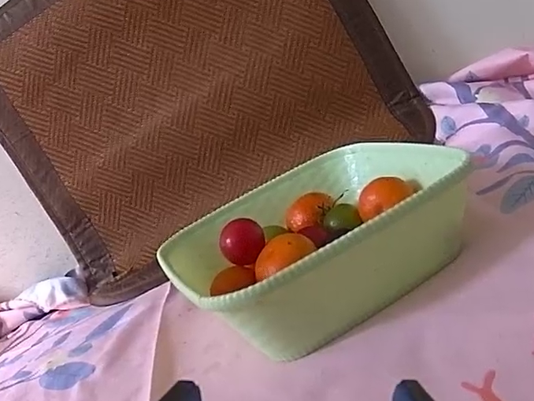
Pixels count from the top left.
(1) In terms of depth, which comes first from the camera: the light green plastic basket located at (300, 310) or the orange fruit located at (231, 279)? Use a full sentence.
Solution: Of the light green plastic basket located at (300, 310) and the orange fruit located at (231, 279), the lower depth value goes to the light green plastic basket.
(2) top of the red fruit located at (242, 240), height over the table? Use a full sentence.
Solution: The top of the red fruit located at (242, 240) is 5.3 centimeters above the table.
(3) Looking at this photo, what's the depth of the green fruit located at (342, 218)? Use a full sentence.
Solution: The estimated depth of the green fruit located at (342, 218) from the camera is 38.0 centimeters.
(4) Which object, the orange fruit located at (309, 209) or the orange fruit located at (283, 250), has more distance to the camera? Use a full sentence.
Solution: Of the orange fruit located at (309, 209) and the orange fruit located at (283, 250), the more distant from the viewpoint is the orange fruit located at (309, 209).
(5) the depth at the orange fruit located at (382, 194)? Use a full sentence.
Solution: The orange fruit located at (382, 194) is at a depth of 36.3 centimeters.
